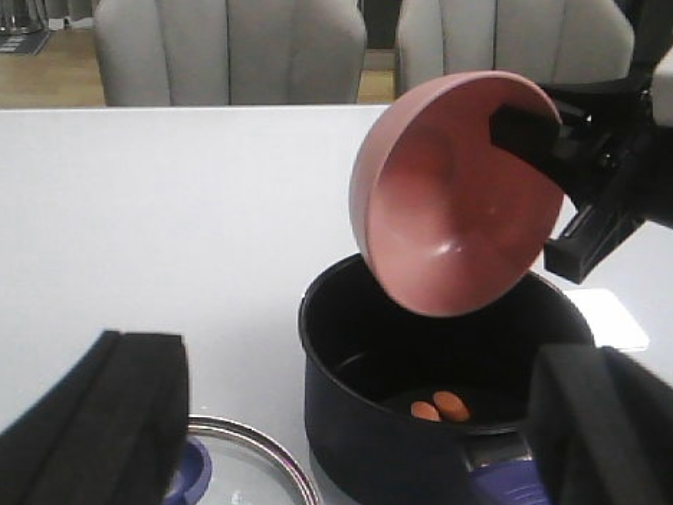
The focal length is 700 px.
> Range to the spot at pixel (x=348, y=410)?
roughly 36.7 cm
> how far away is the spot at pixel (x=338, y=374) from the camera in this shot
roughly 48.7 cm
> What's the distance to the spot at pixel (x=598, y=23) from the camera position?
roughly 132.8 cm
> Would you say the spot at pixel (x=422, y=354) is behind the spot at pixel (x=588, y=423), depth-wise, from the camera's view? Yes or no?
yes
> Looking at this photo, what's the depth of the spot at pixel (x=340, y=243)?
roughly 64.5 cm
